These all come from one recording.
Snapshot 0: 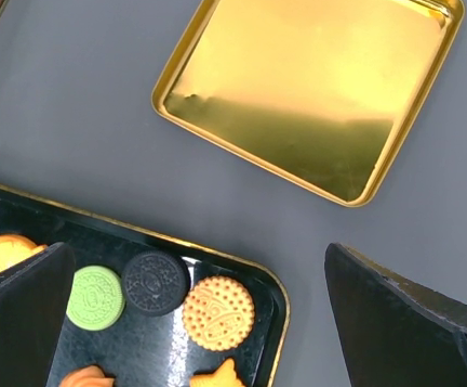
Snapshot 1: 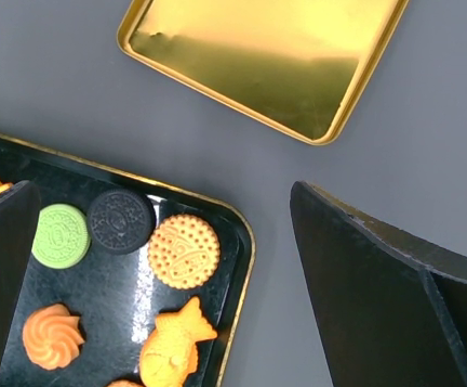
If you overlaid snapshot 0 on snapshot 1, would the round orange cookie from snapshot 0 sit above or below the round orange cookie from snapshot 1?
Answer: below
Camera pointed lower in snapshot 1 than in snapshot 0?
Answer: yes
